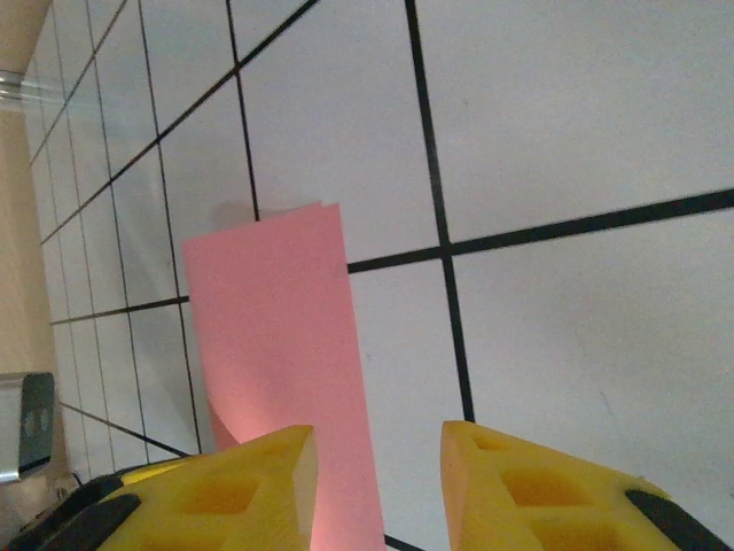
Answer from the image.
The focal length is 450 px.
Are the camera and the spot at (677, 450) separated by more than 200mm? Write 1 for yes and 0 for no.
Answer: 0
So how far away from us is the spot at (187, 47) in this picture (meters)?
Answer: 0.239
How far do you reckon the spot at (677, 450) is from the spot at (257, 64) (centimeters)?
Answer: 19.8
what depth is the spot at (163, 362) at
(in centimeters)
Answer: 30.5
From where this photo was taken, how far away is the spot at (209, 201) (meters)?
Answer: 0.237
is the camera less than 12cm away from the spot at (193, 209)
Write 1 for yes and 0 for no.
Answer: 0
